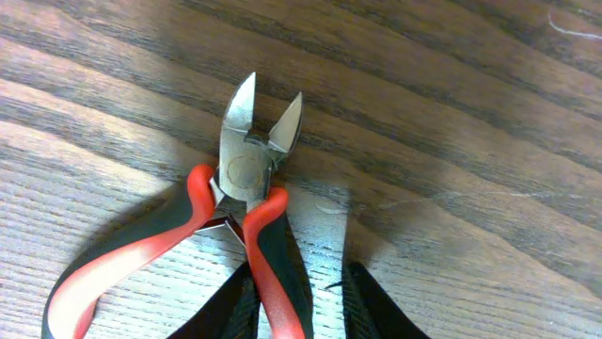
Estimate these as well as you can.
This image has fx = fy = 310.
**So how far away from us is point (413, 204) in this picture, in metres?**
Around 0.087 m.

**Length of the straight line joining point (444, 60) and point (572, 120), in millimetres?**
38 mm or so.

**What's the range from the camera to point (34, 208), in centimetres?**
Close to 8.8 cm.

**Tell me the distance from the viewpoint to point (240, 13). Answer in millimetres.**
It's 69 mm away.

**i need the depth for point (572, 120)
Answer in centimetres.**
7.7 cm from the camera.

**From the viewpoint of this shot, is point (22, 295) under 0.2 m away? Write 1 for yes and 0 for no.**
1

